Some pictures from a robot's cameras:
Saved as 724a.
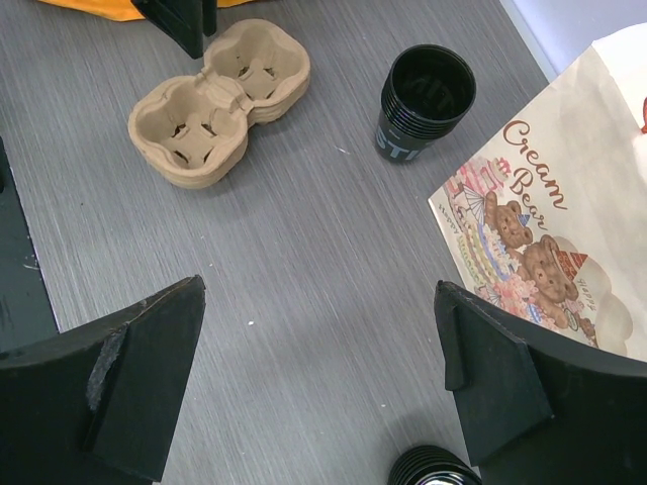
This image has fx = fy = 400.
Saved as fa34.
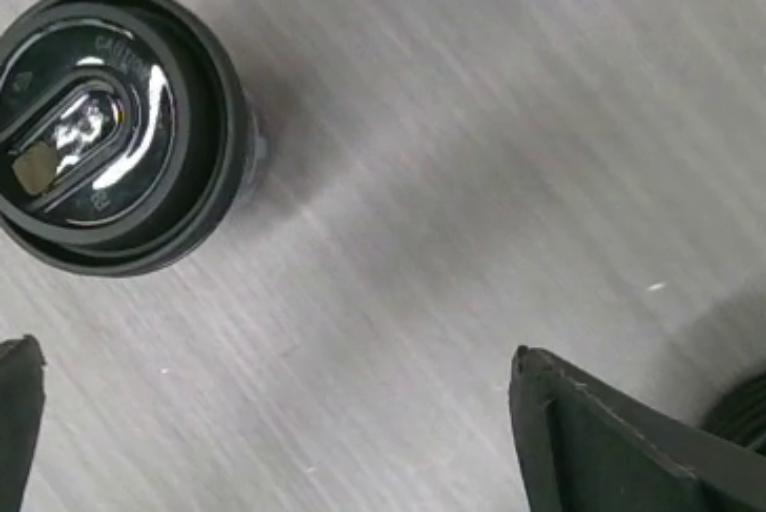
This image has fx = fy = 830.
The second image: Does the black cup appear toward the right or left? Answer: Left
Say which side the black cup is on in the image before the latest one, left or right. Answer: Right
